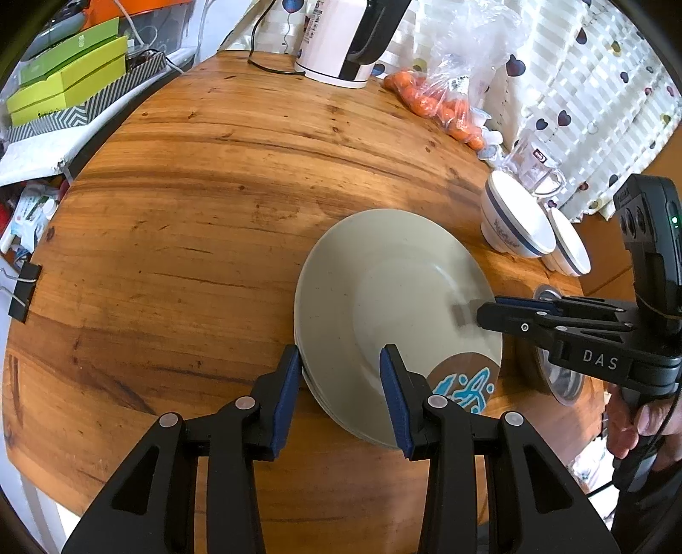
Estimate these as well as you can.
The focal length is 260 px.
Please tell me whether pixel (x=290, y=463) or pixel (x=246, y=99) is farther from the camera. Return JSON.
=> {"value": "pixel (x=246, y=99)"}
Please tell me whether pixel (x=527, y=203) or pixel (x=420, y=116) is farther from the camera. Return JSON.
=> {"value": "pixel (x=420, y=116)"}
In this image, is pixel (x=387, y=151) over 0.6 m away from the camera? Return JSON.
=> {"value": false}
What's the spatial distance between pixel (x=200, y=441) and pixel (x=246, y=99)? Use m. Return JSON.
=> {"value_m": 0.360}
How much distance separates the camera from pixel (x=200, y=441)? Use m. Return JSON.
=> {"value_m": 0.060}
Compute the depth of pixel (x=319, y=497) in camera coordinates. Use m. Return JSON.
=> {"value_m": 0.115}
